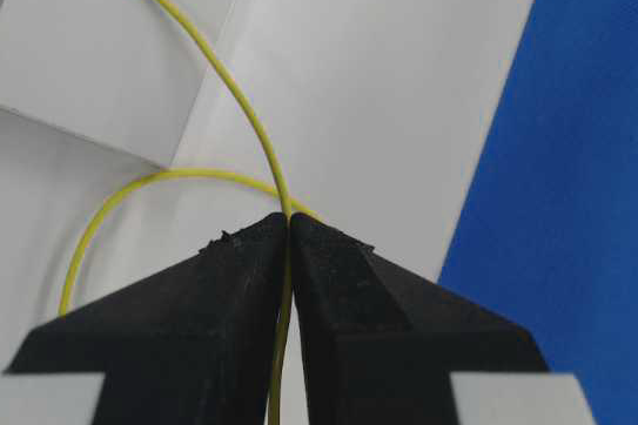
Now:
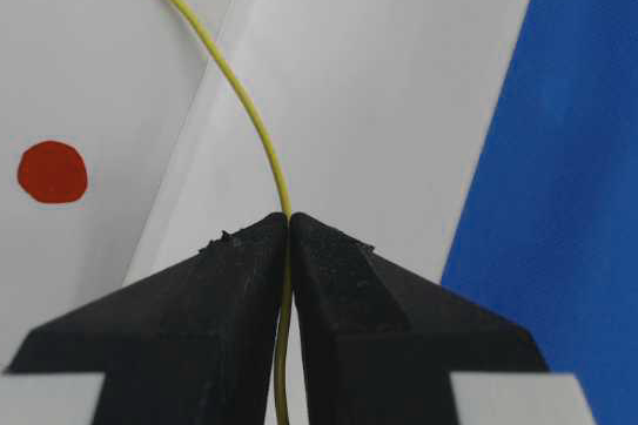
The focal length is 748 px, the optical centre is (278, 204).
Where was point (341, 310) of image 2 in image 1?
on the gripper
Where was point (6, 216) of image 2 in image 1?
[98, 2]
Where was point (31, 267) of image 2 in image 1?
[121, 50]
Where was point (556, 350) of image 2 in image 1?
[609, 167]
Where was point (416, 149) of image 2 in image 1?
out of view
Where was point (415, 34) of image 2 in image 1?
out of view
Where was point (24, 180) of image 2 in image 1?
out of view
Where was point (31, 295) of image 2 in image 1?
[122, 77]
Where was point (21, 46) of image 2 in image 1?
out of view
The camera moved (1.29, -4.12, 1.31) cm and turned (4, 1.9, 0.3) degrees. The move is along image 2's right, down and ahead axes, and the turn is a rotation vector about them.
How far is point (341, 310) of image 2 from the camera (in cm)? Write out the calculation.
Same point in image 1: it moves with the camera, so can't triangulate
Depth by eye ≈ 9.1 cm
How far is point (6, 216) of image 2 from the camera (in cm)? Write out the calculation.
Same point in image 1: (98, 2)
Lens distortion: small
Without the rotation = (98, 2) rotated by (-4, -1.9, -0.3) degrees = (74, 57)
Parallax in y = 57 - 216 = -159 px
Pixels from centre = 57 - 204 = -147 px
Depth = (focal length · move down - pixels from centre · move ahead) / parallax = (748 · (-4.12) - (-147) · 1.31) / (-159) = (-3081.76 - (-192.57)) / (-159) = -2889.19 / (-159) = 18.2 cm
